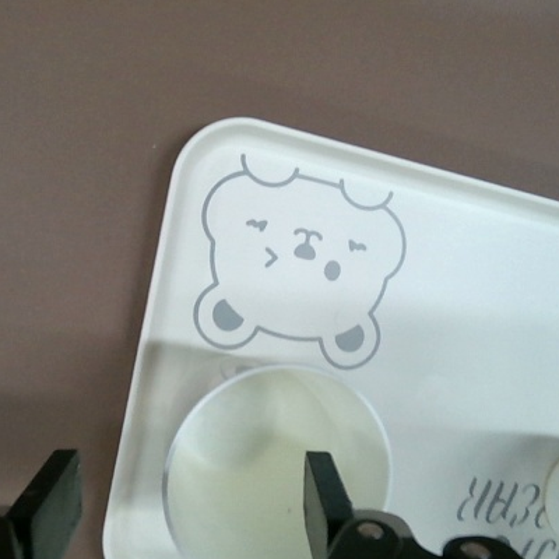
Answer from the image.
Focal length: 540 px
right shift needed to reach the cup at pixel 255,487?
Yes

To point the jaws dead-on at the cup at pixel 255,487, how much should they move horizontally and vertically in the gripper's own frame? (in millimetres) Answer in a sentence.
The alignment correction needed for the cup at pixel 255,487 in the end effector's frame is 24 millimetres right and 34 millimetres down.

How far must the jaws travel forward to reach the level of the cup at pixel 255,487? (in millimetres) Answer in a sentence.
In the pointing direction, the distance still to close between the jaws and the cup at pixel 255,487 is 76 millimetres.

